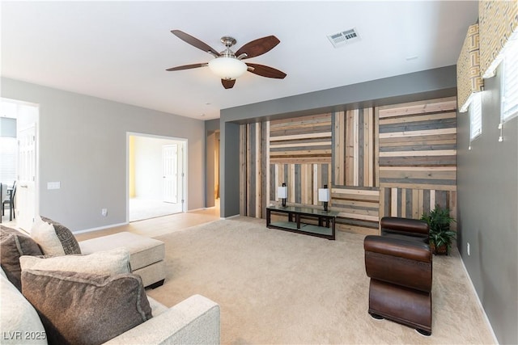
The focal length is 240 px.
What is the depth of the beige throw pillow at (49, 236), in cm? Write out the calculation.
Endpoints: (36, 216), (54, 256)
True size ≈ 28.7 cm
Size in pixels = √((54 − 36)² + (256 − 216)²) = 44 px
Depth = focal length × true size ÷ size in pixels = 240 × 28.7 ÷ 44 = 156.5 cm
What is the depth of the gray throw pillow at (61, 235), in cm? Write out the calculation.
Endpoints: (45, 217), (70, 254)
True size ≈ 31.9 cm
Size in pixels = √((70 − 45)² + (254 − 217)²) = 45 px
Depth = focal length × true size ÷ size in pixels = 240 × 31.9 ÷ 45 = 170.1 cm
